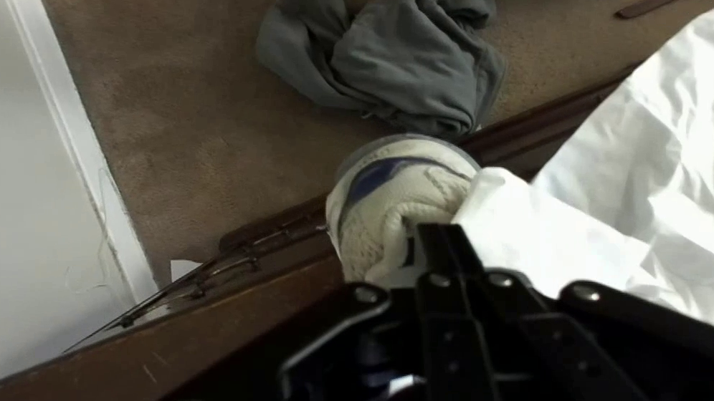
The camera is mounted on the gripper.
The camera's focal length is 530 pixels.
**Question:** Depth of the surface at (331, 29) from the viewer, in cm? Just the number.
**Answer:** 98.4

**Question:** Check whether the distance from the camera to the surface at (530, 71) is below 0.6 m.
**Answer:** No

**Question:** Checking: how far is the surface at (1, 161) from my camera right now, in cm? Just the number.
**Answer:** 88.3

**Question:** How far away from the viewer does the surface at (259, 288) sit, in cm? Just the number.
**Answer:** 30.8

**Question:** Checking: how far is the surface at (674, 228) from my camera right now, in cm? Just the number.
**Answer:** 26.6

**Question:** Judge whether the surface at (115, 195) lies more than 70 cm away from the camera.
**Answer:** Yes

